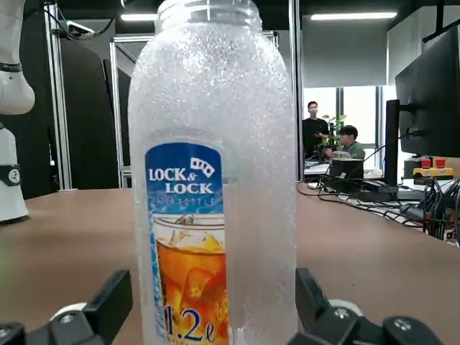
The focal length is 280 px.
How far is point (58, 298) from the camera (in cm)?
32.3
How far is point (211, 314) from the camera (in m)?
0.122
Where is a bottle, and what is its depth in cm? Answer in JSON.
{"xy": [213, 127], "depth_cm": 11.6}
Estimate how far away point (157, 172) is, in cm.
12.1
